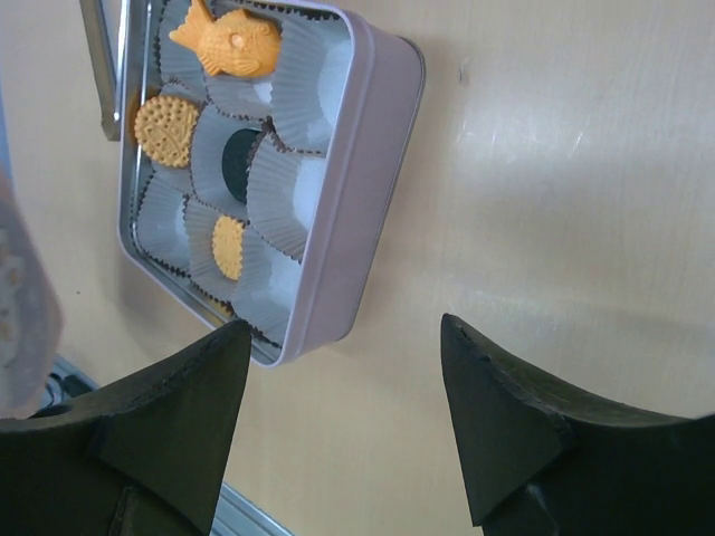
Report the 3D vector pointing from the gripper's fingertips to the yellow cookie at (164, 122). Axes: x right, y up, z backward. Units: centimetres. (-12.6, 11.9, -14.6)
